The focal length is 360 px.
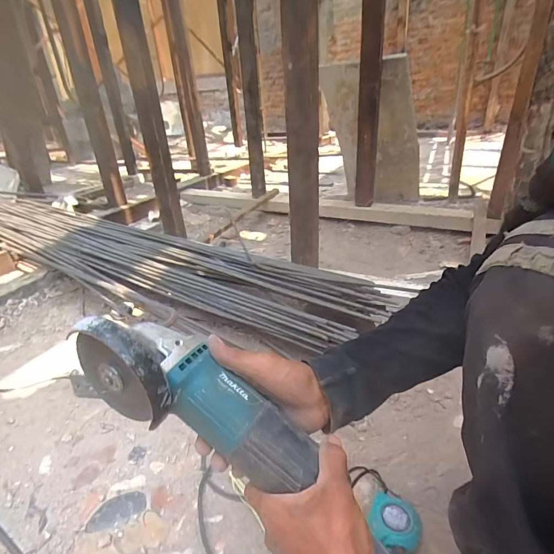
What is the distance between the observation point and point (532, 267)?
0.218 m

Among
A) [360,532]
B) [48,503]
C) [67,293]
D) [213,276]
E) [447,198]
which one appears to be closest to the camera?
[360,532]

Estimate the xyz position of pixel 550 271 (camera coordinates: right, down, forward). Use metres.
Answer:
(0.162, -0.003, 0.210)

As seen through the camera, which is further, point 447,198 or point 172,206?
point 447,198

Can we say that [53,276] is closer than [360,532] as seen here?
No

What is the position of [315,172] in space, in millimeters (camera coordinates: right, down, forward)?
(97, -261, 892)

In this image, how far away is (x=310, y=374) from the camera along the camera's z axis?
335 millimetres

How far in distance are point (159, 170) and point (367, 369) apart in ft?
3.399

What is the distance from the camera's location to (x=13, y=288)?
1.156m

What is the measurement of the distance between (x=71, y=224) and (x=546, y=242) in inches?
60.02

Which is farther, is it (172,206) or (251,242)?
(251,242)

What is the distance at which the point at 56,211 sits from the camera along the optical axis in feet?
5.131

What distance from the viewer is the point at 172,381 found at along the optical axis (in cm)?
30.8

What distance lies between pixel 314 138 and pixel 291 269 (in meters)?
0.319

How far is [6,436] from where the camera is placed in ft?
2.332

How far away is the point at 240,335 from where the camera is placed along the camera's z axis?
94.6 centimetres

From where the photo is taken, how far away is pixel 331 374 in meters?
0.336

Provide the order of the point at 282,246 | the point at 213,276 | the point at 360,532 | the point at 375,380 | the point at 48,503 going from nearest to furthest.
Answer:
1. the point at 360,532
2. the point at 375,380
3. the point at 48,503
4. the point at 213,276
5. the point at 282,246

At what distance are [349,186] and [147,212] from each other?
1.051m

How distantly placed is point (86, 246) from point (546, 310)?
1283 mm

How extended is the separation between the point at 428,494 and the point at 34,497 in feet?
2.100

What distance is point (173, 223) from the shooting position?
1.280 metres

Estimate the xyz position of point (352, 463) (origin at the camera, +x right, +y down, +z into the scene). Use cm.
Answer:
(12.6, 31.4, 59.7)
